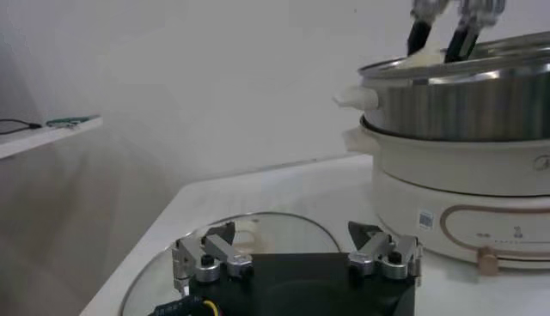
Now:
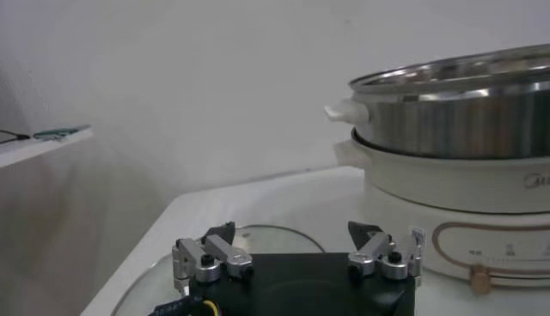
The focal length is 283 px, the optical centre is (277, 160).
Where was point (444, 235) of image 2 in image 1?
[452, 218]
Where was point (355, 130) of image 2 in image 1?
[364, 117]
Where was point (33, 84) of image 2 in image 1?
[45, 74]
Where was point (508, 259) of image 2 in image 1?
[516, 241]
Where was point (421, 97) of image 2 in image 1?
[431, 81]
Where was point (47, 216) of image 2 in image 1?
[59, 204]
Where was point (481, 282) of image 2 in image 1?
[489, 265]
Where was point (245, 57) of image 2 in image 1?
[253, 46]
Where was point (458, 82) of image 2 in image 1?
[469, 64]
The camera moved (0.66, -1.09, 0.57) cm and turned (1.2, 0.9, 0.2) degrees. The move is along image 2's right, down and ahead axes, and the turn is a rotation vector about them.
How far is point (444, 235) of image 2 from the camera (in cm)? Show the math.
Same point in image 1: (452, 218)
Lens distortion: small
With the camera's turn undone = (452, 218) rotated by (-1.2, -0.9, -0.2) degrees = (447, 223)
Disparity in y = 223 - 235 = -12 px
Pixels from centre = 223 - 160 = 63 px
Depth = (focal length * move down - pixels from centre * move ahead) / disparity = (283 * (-1.09) - 63 * 0.57) / (-12) = (-308.47 - 35.91) / (-12) = -344.38 / (-12) = 28.7 cm
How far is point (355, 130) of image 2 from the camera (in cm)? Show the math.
Same point in image 1: (364, 117)
Lens distortion: small
With the camera's turn undone = (364, 117) rotated by (-1.2, -0.9, -0.2) degrees = (359, 123)
Disparity in y = 123 - 130 = -7 px, too small to triangulate
Estimated depth: about 39.5 cm
